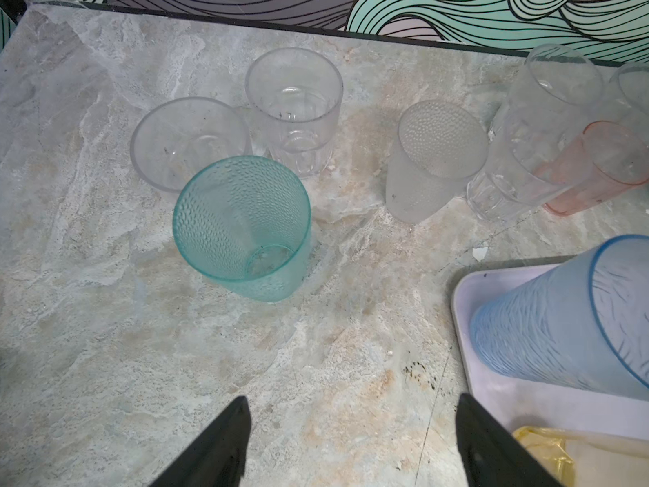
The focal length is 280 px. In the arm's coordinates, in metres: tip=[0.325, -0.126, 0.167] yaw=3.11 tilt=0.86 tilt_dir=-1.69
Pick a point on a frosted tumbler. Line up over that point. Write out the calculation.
Frosted tumbler: pixel (265, 244)
Spot straight below the gripper: (332, 385)
Offset right in the picture ≈ -0.070 m
Offset up in the picture ≈ 0.120 m
Picture right, in the arm's axes = (cos(yaw), sin(yaw)) = (cos(3.11), sin(3.11)) = (-1.000, 0.032)
Picture up, in the arm's axes = (-sin(yaw), cos(yaw)) = (-0.032, -1.000)
Move = offset right × picture right + offset up × picture up = -0.070 × (-1.000, 0.032) + 0.120 × (-0.032, -1.000) = (0.066, -0.122) m
New position = tip + move = (0.325, -0.126) + (0.066, -0.122) = (0.391, -0.248) m
Length of the move = √(0.066² + (-0.122)²) = 0.139 m
Lined up to begin with (within 0.02 m)? 0.139 ≥ 0.02, so no
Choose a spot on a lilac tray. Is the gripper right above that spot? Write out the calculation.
Lilac tray: pixel (521, 402)
Spot straight below the gripper: (332, 385)
Offset right in the picture ≈ 0.174 m
Offset up in the picture ≈ -0.016 m
Picture right, in the arm's axes = (cos(yaw), sin(yaw)) = (cos(3.11), sin(3.11)) = (-1.000, 0.032)
Picture up, in the arm's axes = (-sin(yaw), cos(yaw)) = (-0.032, -1.000)
Move = offset right × picture right + offset up × picture up = 0.174 × (-1.000, 0.032) + (-0.016) × (-0.032, -1.000) = (-0.173, 0.022) m
New position = tip + move = (0.325, -0.126) + (-0.173, 0.022) = (0.152, -0.104) m
Length of the move = √((-0.173)² + 0.022²) = 0.174 m
Lined up (within 0.02 m)? 0.174 ≥ 0.02, so no
